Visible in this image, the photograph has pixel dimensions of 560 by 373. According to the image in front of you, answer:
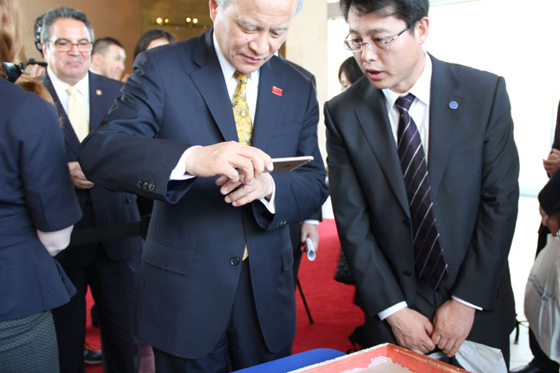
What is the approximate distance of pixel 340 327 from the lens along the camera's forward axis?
4.16 metres

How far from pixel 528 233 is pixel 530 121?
1.35 m

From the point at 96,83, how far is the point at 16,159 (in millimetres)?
1475

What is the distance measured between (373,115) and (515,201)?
499 mm

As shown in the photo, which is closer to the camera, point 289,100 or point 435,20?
point 289,100

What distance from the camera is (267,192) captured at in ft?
5.24

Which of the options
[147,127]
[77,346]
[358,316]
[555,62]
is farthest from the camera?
[555,62]

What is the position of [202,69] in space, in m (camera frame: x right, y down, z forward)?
(-0.22, -0.33, 1.70)

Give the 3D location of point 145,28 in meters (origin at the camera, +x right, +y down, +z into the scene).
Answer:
(-2.63, -3.10, 11.85)

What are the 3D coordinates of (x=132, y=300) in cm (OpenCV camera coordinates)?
(-71, 55, 286)

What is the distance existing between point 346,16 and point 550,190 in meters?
1.63

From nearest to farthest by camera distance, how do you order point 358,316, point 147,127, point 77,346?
point 147,127
point 77,346
point 358,316

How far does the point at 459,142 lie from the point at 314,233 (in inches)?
41.5

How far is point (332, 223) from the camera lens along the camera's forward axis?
26.9 ft

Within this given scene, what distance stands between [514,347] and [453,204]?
96.7 inches

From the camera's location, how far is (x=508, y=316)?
181 centimetres

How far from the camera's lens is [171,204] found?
1.70 metres

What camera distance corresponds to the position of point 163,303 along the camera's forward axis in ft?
5.47

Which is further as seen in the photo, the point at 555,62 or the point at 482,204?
the point at 555,62

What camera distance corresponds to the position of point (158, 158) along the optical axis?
141 cm

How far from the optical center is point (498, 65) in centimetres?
708

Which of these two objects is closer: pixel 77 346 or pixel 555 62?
pixel 77 346

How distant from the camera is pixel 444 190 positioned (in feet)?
5.71
